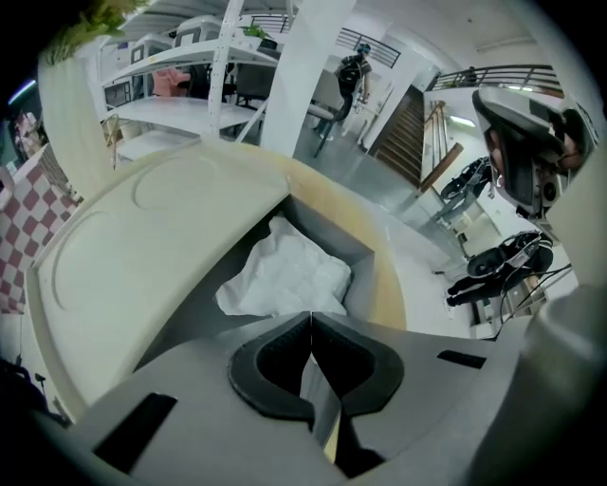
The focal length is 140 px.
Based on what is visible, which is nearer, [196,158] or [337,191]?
[196,158]

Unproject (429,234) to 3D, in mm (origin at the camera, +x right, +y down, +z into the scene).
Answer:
(1555, -84, 1503)

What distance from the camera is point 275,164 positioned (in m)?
0.300

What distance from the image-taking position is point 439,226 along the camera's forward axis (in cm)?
183.5

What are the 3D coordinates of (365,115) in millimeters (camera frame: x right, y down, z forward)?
(1177, -2535, 2208)

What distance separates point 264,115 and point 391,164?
2495 millimetres

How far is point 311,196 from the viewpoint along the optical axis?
283 millimetres

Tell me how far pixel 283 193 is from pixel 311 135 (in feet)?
7.317

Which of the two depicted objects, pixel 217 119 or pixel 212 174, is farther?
pixel 217 119

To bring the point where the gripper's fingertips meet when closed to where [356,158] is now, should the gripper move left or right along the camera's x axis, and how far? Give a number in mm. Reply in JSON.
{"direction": "right", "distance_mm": 718}

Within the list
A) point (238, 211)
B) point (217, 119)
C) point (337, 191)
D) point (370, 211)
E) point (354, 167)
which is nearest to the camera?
point (238, 211)

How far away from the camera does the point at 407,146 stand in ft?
8.089

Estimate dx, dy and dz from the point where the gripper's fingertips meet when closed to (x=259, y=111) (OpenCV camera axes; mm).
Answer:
(-333, -946, 648)

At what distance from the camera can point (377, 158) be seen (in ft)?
7.514

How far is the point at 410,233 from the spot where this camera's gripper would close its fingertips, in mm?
1615

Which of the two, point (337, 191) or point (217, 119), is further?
point (217, 119)

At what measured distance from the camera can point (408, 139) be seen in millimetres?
2501

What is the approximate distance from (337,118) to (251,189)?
5.191 feet

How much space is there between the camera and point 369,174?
66.83 inches

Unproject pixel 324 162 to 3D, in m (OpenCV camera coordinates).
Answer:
(0.192, -0.844, 1.418)

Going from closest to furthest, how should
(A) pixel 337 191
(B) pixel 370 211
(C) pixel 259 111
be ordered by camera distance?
(A) pixel 337 191
(C) pixel 259 111
(B) pixel 370 211

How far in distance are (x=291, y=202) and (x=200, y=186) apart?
94mm

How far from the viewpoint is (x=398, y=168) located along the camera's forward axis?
2.347 meters

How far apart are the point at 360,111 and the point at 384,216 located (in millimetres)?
2584

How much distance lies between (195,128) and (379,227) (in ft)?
4.768

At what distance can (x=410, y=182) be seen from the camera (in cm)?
230.7
